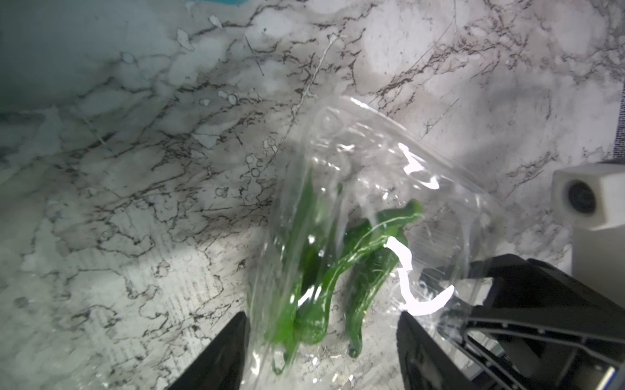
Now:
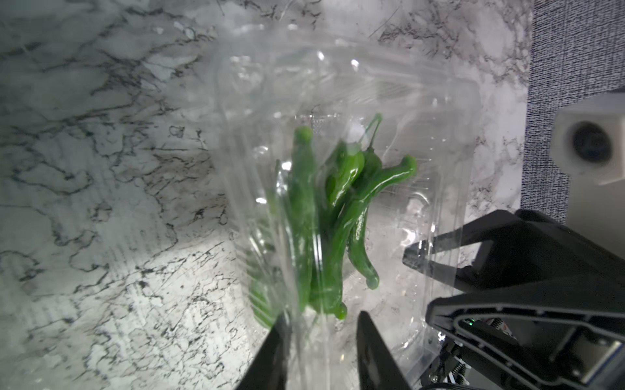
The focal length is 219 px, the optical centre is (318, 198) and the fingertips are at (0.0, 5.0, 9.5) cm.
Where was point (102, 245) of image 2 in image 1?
[163, 297]
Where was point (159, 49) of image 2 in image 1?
[205, 119]
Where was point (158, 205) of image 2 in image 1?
[206, 259]
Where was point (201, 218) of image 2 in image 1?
[243, 268]
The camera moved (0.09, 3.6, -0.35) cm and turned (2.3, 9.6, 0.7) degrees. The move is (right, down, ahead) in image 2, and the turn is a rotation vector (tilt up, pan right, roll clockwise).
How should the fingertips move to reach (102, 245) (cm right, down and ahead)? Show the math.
Same point in image 1: (163, 297)
Lens distortion: small
Corrected for the turn = (163, 297) rotated by (-2.3, -9.6, -0.7) degrees = (97, 327)
Shift in y = 327 - 245 = 82 px
Pixels from centre = 327 - 198 = 129 px
Depth = (focal length * move down - pixels from centre * move ahead) / shift = (219 * 3.6 - 129 * (-0.35)) / 82 = (788.4 - (-45.15)) / 82 = 833.55 / 82 = 10.2 cm
Right of the camera = (x - centre x) * depth / focal length = (102 - 318) * 10.2 / 219 = -10.1 cm
Down from the camera = (y - centre y) * depth / focal length = (245 - 198) * 10.2 / 219 = 2.2 cm
Offset = (right, down, depth) - fingertips = (-10.1, 2.2, 10.2) - (0.0, 5.0, 9.5) = (-10.1, -2.8, 0.7) cm
Between the fingers? no
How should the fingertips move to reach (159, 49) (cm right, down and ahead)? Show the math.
Same point in image 1: (205, 119)
Lens distortion: small
Corrected for the turn = (205, 119) rotated by (-2.3, -9.6, -0.7) degrees = (155, 122)
Shift in y = 122 - 49 = 73 px
Pixels from centre = 122 - 198 = -76 px
Depth = (focal length * move down - pixels from centre * move ahead) / shift = (219 * 3.6 - (-76) * (-0.35)) / 73 = (788.4 - 26.6) / 73 = 761.8 / 73 = 10.4 cm
Right of the camera: about -7.6 cm
Down from the camera: about -6.7 cm
Offset = (right, down, depth) - fingertips = (-7.6, -6.7, 10.4) - (0.0, 5.0, 9.5) = (-7.6, -11.7, 0.9) cm
Between the fingers? no
